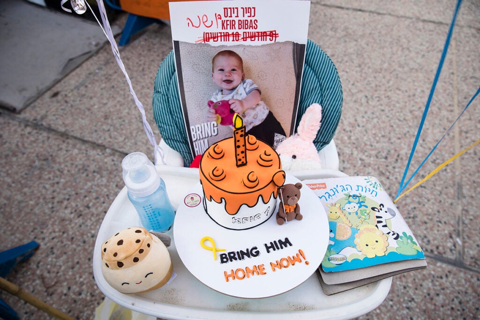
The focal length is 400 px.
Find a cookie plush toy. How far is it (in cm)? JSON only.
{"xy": [136, 261], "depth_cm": 61.7}
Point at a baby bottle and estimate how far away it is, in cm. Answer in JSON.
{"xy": [147, 192], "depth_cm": 69.2}
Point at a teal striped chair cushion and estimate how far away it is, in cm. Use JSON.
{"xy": [311, 93], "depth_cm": 89.8}
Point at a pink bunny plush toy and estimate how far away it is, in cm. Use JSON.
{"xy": [302, 143], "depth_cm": 90.2}
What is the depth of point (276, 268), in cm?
65.8
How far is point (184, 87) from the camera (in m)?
0.857
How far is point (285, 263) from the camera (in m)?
0.662
